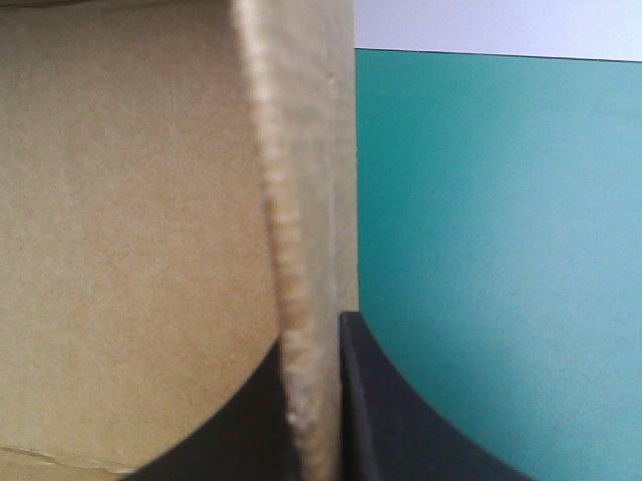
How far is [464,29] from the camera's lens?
51.6 cm

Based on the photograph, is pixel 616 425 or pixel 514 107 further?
pixel 514 107

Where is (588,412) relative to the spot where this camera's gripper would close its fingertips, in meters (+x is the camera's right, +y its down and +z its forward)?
(0.182, 0.101, 0.219)

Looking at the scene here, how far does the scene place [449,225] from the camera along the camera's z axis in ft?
1.427

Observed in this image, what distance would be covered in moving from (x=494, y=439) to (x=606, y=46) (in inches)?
13.78

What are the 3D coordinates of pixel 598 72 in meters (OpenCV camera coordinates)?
(0.244, -0.127, 0.439)

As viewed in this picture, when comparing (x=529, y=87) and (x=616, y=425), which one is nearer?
(x=616, y=425)

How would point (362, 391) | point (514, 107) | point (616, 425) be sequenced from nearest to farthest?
point (362, 391)
point (616, 425)
point (514, 107)

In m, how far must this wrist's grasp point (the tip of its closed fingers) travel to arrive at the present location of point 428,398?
0.296

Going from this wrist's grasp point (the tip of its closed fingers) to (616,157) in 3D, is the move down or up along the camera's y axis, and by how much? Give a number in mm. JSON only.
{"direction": "up", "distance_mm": 80}

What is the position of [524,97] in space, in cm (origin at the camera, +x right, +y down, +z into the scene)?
(18.7, -11.0, 45.8)

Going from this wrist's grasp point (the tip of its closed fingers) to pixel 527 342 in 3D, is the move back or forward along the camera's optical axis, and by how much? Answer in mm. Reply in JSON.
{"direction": "forward", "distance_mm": 252}

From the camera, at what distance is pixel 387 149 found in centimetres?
49.3

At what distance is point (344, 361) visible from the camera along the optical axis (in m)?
0.095

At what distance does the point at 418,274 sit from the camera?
428 millimetres

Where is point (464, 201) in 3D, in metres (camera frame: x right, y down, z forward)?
(0.128, -0.014, 0.439)

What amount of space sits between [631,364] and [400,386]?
0.332 m

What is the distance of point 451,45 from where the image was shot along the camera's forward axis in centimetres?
51.4

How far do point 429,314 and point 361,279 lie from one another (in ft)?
0.225

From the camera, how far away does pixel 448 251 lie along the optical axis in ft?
1.399

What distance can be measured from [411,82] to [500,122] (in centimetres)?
10.5

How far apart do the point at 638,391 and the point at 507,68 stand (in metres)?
0.298

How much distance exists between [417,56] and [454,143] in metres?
0.119

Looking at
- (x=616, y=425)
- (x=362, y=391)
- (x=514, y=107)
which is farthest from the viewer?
(x=514, y=107)

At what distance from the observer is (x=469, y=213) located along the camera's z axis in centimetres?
43.2

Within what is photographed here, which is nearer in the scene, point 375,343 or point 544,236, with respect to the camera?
point 375,343

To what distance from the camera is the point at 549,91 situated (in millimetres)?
451
